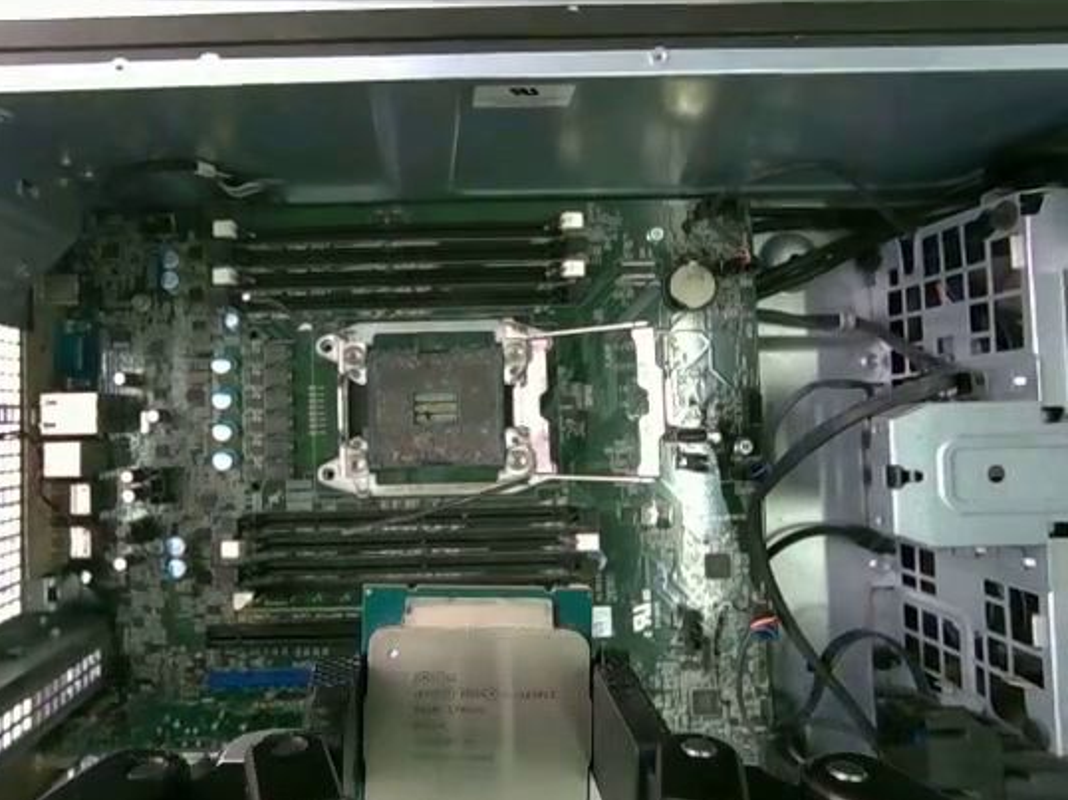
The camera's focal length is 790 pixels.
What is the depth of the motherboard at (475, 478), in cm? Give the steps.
Real size ≈ 28.3 cm
Edges: (95, 477), (744, 480)
Apparent size = sqrt((744 - 95)^2 + (480 - 477)^2) = 649 px
Distance = focal length * real size / apparent size = 790 * 28.3 / 649 = 34.4 cm
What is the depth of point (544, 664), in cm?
15.0
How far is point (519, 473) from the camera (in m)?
0.34
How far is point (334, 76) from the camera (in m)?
0.20
